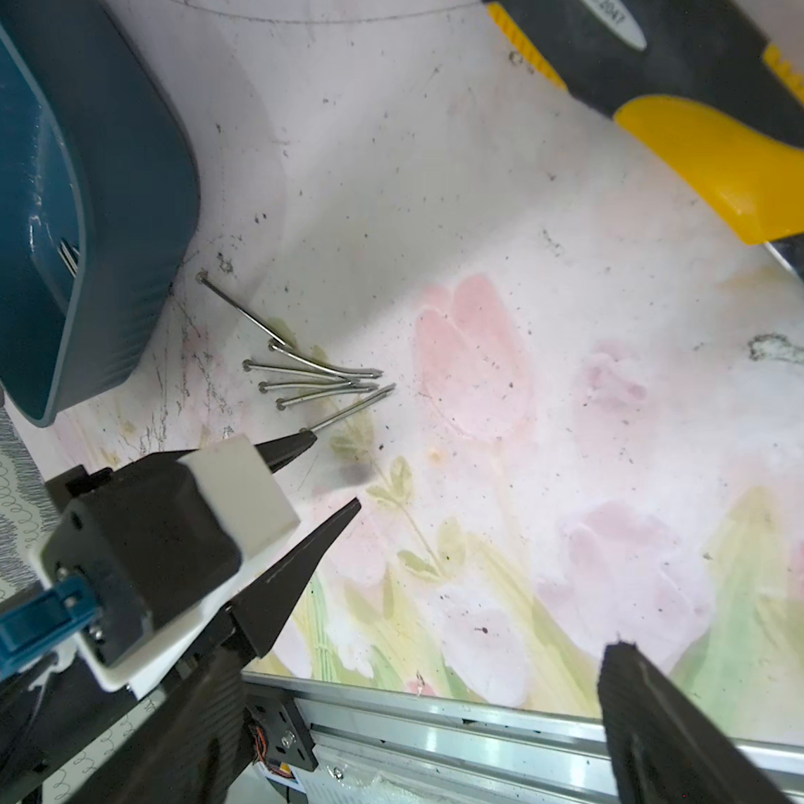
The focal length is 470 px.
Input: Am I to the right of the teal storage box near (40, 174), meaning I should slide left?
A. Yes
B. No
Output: A
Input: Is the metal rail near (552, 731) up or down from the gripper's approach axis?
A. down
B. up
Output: A
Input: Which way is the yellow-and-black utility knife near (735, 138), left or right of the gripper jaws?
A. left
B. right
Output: B
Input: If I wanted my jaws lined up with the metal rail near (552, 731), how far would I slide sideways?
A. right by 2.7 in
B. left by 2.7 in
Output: A
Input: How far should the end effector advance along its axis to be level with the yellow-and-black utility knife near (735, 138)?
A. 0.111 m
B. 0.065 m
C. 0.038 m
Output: B
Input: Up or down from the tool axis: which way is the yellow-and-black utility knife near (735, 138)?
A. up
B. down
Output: A
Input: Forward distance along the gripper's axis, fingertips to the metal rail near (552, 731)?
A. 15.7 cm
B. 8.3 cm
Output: B
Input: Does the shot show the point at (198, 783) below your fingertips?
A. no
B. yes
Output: B
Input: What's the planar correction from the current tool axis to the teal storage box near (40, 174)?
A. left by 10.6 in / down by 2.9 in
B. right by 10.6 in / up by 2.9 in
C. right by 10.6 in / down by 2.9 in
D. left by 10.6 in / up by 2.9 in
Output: D
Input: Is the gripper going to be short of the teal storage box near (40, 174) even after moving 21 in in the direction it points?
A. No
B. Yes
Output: A
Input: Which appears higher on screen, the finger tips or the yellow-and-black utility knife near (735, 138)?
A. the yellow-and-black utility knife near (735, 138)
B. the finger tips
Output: A
